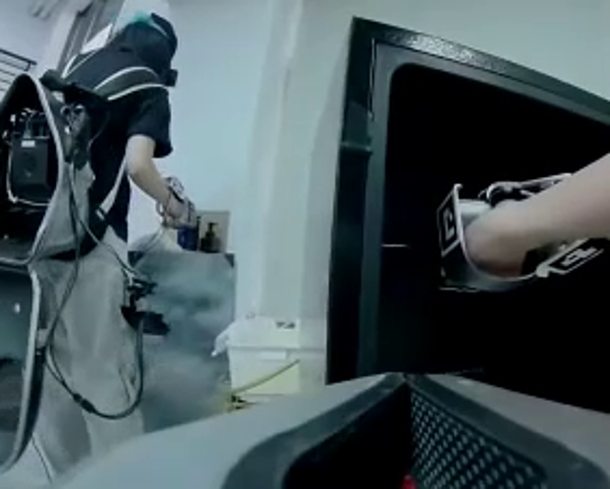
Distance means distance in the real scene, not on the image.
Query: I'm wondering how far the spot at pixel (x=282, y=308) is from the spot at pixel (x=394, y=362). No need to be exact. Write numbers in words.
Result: One hundred twenty-three centimetres
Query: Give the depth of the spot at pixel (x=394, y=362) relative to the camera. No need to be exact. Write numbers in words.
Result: Forty-seven centimetres
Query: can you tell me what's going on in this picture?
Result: a person in a dark cap and shirt with a backpack-like rig and cables stands on the left, while an arm with a device around the hand reaches in front of a big black framed object on the right.
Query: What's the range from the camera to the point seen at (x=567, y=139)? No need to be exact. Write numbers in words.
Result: Twenty-seven centimetres
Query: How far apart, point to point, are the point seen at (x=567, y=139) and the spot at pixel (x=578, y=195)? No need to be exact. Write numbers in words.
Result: Fourteen centimetres
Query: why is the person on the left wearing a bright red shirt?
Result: the shirt is actually dark, not red
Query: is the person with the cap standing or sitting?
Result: they're standing up.
